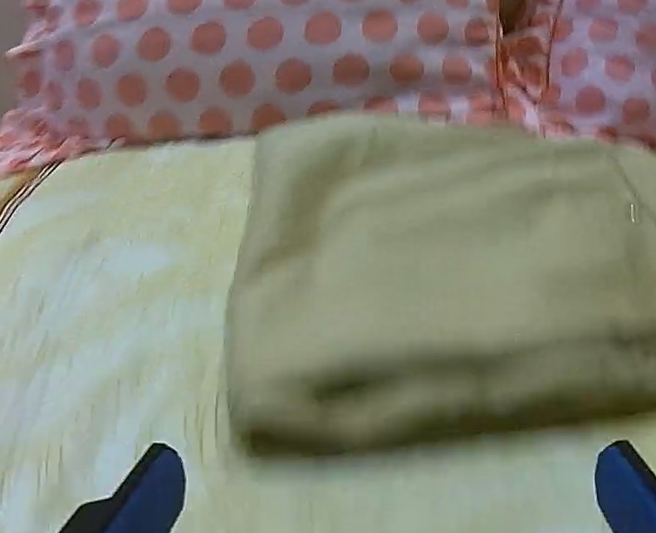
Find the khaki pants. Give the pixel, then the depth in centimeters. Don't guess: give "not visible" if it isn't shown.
477,282, 22 cm
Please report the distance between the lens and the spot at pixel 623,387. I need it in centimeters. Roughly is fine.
17 cm
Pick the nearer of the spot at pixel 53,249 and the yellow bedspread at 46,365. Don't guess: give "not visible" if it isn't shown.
The yellow bedspread at 46,365
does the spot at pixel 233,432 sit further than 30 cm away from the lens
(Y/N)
N
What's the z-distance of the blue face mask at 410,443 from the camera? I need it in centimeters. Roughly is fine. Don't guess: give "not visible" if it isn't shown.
not visible
